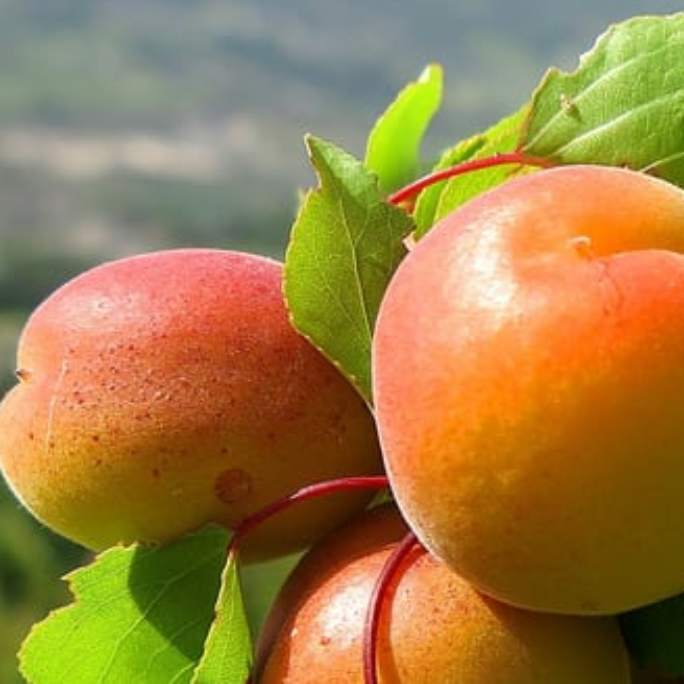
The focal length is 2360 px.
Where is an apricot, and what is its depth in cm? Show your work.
Position in the image: (584, 391)
Opposite edges: (539, 174), (630, 607)
Apparent size = sqrt((630 - 539)^2 + (607 - 174)^2) = 442 px
Real size: about 4.8 cm
Depth = focal length * real size / apparent size = 2360 * 4.8 / 442 = 25.6 cm
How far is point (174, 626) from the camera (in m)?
0.292
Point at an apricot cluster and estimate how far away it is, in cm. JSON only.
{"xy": [511, 482], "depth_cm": 25.2}
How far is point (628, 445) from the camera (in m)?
0.250
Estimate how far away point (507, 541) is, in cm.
25.5
